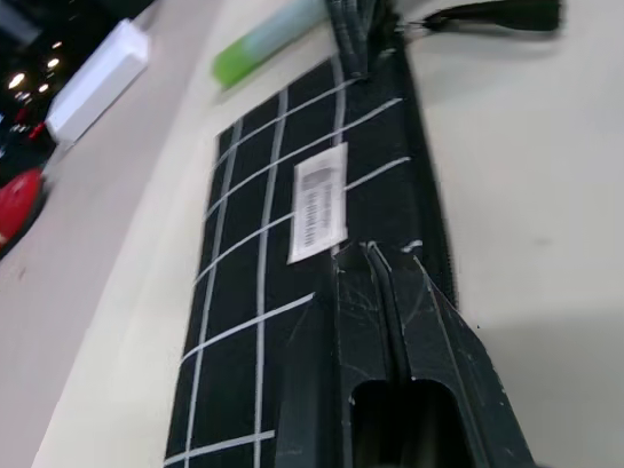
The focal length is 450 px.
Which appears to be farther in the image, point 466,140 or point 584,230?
point 466,140

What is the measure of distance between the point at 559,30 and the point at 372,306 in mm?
147

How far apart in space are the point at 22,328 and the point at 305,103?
12.76 inches

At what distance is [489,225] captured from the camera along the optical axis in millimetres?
139

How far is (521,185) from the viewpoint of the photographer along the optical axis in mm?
138

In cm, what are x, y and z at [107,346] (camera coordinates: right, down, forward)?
(-11.9, 6.6, 26.7)

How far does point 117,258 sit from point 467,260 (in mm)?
264

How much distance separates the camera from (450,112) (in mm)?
175

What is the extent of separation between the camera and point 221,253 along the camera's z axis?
20.6 cm

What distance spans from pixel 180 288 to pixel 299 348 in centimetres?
18.9

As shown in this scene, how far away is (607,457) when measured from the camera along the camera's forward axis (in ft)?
0.30

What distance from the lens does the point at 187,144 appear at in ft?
1.13

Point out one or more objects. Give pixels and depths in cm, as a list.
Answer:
- fabric [368,208]: 15.7 cm
- pale green stick [270,34]: 31.3 cm

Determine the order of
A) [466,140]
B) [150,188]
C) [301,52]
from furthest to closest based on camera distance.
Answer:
[150,188] > [301,52] > [466,140]

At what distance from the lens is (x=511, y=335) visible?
11.8cm

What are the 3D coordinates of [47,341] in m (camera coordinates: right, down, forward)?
(-0.193, 0.079, 0.335)

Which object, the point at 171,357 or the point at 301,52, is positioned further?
the point at 301,52

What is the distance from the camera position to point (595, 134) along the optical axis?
0.13 metres
